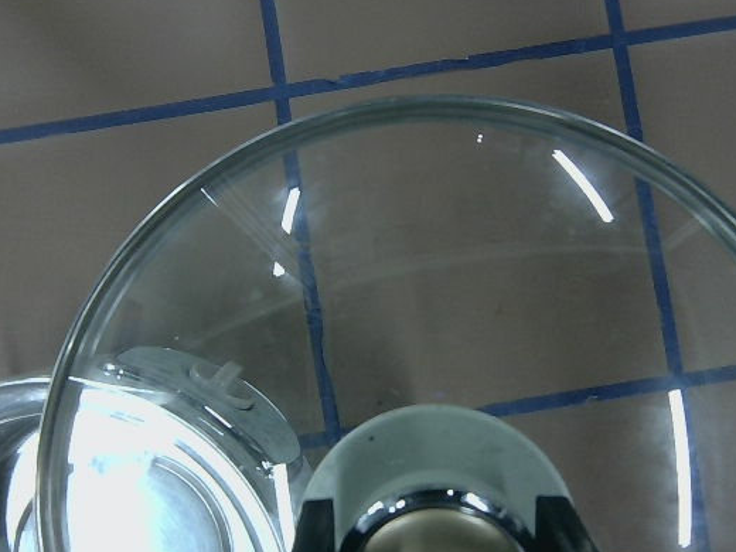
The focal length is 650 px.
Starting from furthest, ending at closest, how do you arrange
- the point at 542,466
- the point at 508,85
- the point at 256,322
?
the point at 508,85 → the point at 256,322 → the point at 542,466

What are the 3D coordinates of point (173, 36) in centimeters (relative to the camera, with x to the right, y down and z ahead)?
(-13.3, -16.4, 45.6)

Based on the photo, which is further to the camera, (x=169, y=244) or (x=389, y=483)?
(x=169, y=244)

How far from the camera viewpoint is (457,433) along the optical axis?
0.507 ft

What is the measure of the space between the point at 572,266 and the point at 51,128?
367mm

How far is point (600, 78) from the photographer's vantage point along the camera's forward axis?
0.45 meters

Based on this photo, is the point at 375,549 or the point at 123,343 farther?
the point at 123,343

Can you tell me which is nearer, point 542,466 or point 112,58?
point 542,466

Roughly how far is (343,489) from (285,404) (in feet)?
0.95

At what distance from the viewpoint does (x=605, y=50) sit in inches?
17.59

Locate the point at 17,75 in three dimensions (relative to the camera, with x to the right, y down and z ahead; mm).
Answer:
(-240, -137, 458)

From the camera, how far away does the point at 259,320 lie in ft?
1.37

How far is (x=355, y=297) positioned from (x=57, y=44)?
0.27m

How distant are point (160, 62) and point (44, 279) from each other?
0.17 meters

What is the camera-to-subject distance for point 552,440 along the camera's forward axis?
43.3cm

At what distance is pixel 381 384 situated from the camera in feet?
1.44

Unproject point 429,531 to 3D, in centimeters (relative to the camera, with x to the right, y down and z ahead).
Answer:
(1.2, 5.2, 13.1)

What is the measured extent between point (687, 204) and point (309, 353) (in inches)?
11.41

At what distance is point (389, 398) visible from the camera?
438 millimetres

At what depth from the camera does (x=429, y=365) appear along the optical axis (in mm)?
439

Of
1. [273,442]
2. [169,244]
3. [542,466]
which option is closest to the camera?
[542,466]

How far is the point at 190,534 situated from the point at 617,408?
28.1 centimetres

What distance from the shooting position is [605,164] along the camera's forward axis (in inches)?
7.67
